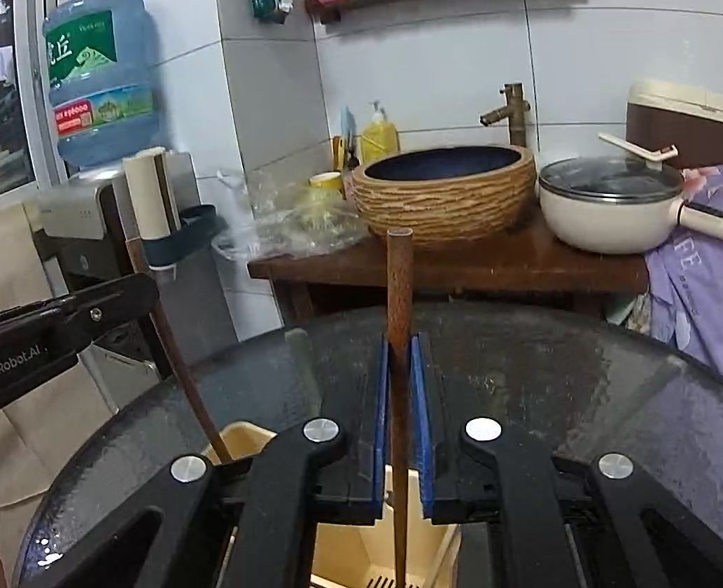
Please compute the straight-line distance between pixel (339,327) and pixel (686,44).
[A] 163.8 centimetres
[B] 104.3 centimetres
B
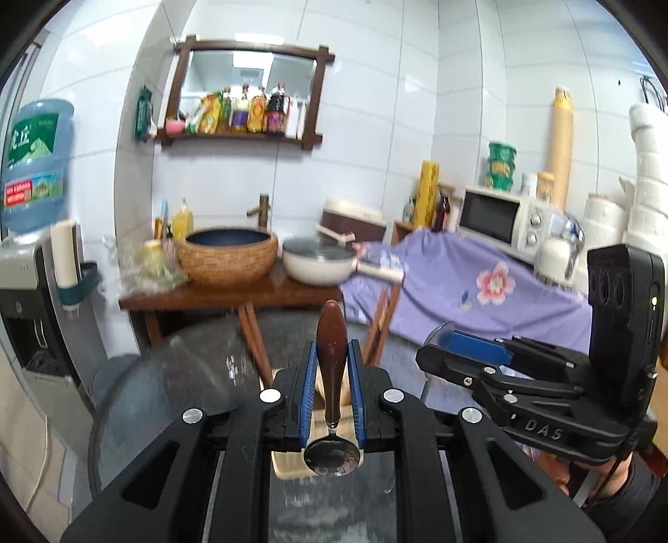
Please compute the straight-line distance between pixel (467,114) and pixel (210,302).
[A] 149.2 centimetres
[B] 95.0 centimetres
A
